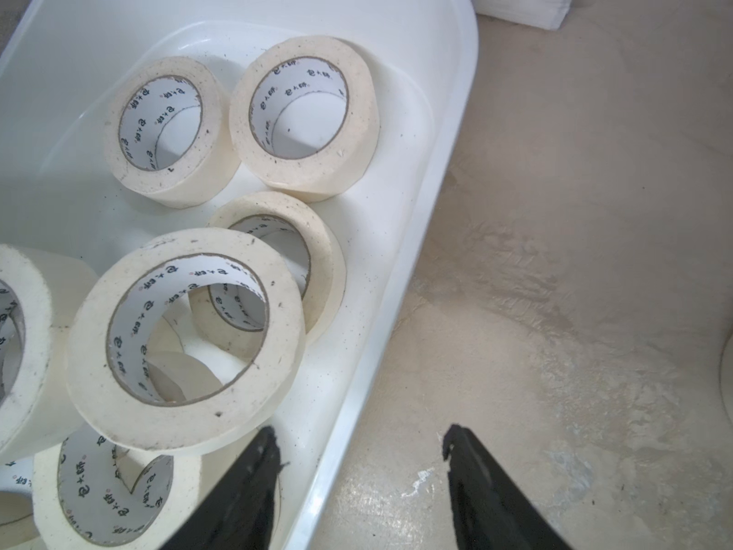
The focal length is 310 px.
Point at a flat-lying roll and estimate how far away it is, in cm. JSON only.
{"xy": [187, 260], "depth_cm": 18.5}
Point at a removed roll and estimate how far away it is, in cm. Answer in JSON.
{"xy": [1, 407], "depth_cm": 15.6}
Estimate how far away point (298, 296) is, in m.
0.181
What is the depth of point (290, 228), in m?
0.242
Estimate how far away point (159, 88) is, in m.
0.281
